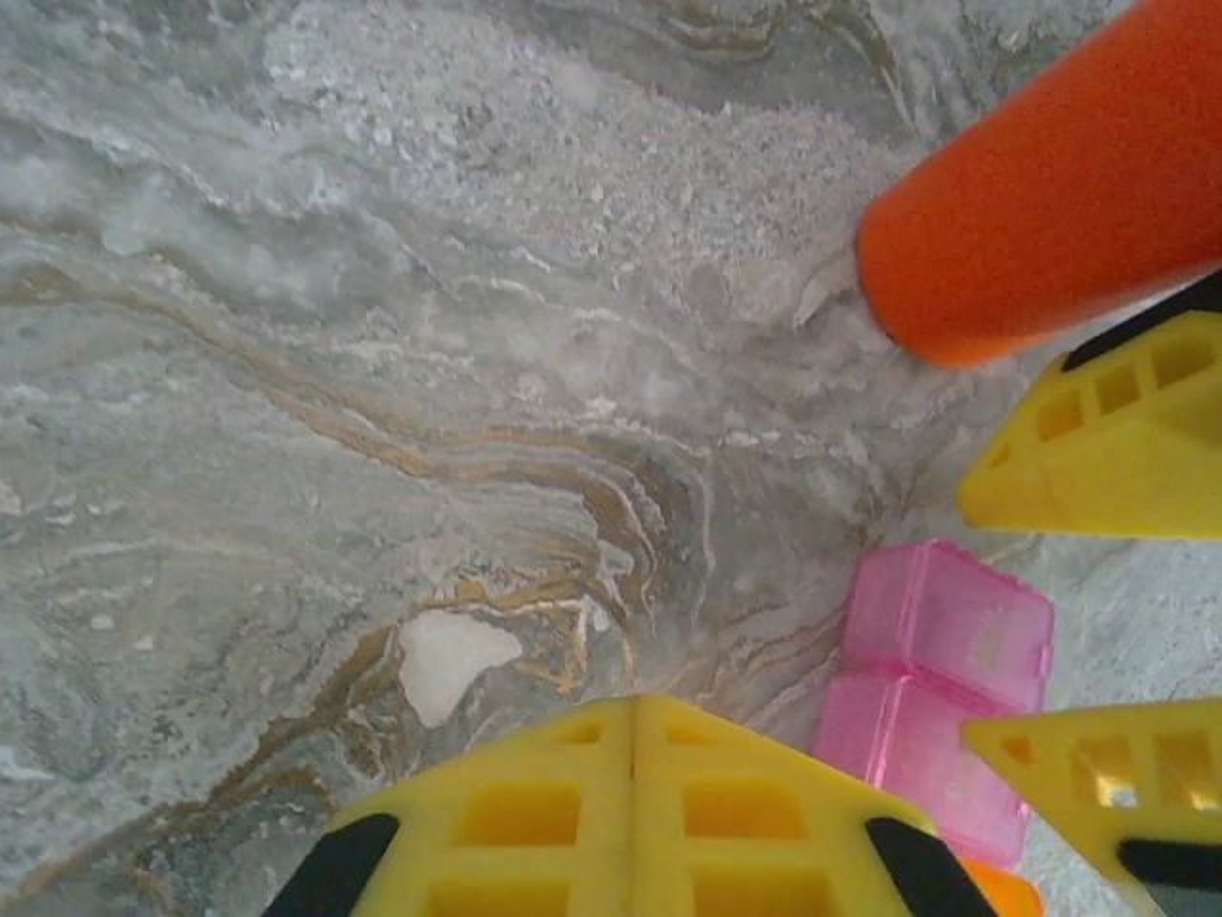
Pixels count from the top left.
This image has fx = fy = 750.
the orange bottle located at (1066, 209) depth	14.3 cm
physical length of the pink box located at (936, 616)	4.4 cm
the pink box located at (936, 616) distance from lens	15.1 cm
